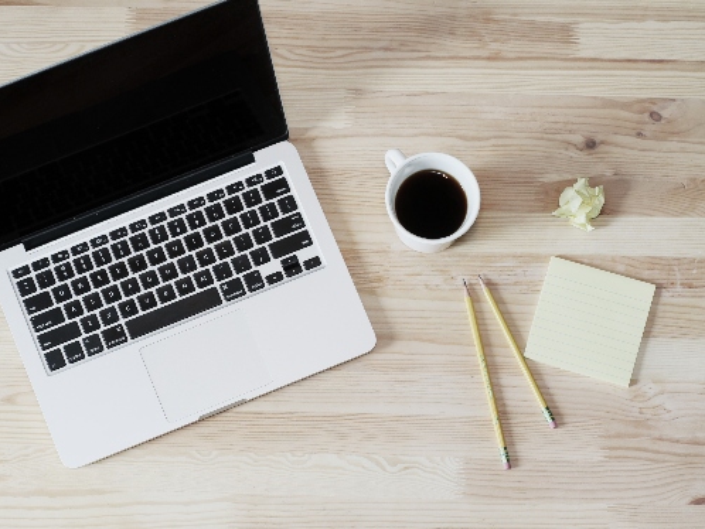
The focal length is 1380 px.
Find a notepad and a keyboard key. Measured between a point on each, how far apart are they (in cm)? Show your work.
Notepad: pixel (589, 321), depth ≈ 130.1 cm
Keyboard key: pixel (173, 313), depth ≈ 128.7 cm
Gap in the image plane ≈ 39.2 cm
Depth gap = 130.1 - 128.7 = 1.4 cm
Total distance = sqrt(gap in the image plane^2 + depth gap^2) = sqrt(39.2^2 + 1.4^2) = 39.2 cm
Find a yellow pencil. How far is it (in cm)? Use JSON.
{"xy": [486, 379], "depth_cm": 129.1}
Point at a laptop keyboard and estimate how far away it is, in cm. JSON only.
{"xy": [164, 268], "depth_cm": 129.0}
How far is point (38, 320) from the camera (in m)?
1.289
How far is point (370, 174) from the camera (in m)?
1.339
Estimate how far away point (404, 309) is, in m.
1.312
